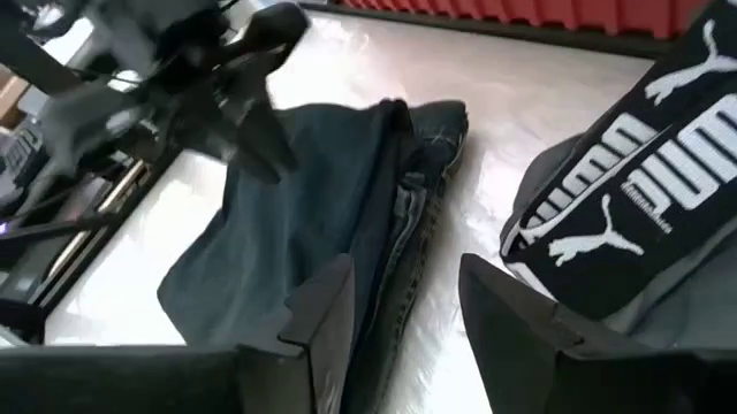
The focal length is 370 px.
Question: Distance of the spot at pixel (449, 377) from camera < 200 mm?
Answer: Nope

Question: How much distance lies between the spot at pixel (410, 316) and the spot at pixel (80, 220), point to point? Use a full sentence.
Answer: As the crow flies, the spot at pixel (410, 316) to the spot at pixel (80, 220) is 640 mm.

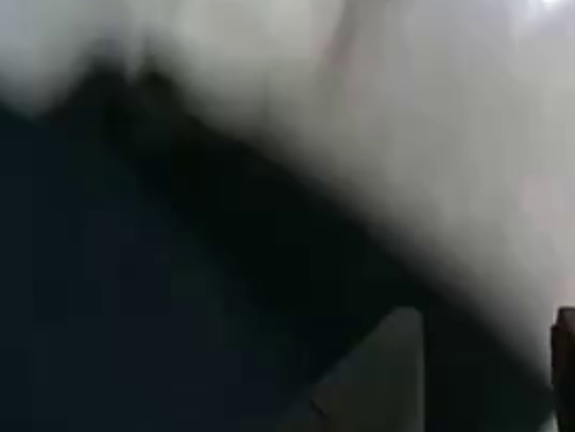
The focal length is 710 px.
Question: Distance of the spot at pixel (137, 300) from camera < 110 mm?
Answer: Nope

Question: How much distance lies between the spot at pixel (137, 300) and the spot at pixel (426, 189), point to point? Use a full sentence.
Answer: As the crow flies, the spot at pixel (137, 300) to the spot at pixel (426, 189) is 99 mm.

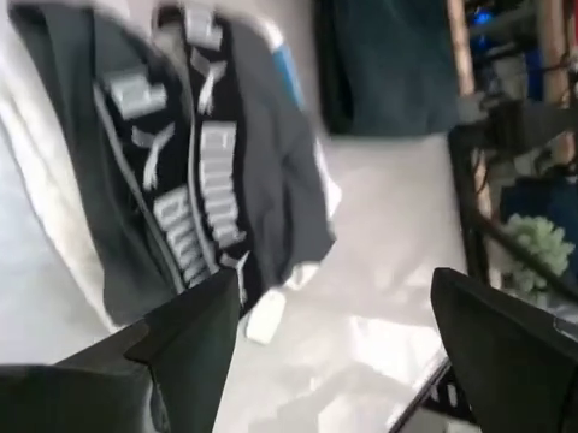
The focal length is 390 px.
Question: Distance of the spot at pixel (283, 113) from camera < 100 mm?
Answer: Nope

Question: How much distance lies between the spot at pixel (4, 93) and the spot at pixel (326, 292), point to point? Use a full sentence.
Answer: As the crow flies, the spot at pixel (4, 93) to the spot at pixel (326, 292) is 345 mm.

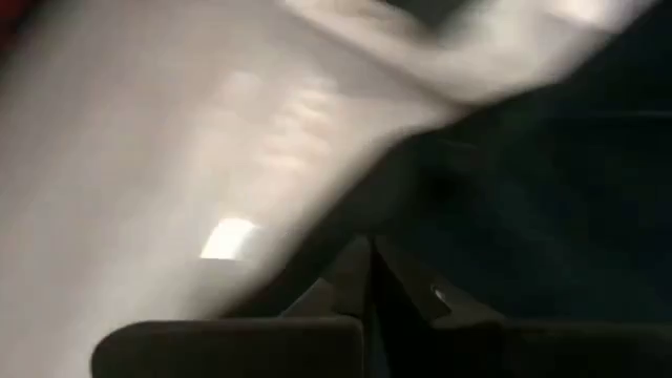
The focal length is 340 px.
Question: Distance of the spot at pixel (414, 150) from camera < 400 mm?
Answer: Yep

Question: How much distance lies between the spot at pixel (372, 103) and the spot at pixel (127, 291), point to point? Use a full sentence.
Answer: As the crow flies, the spot at pixel (372, 103) to the spot at pixel (127, 291) is 167 mm.

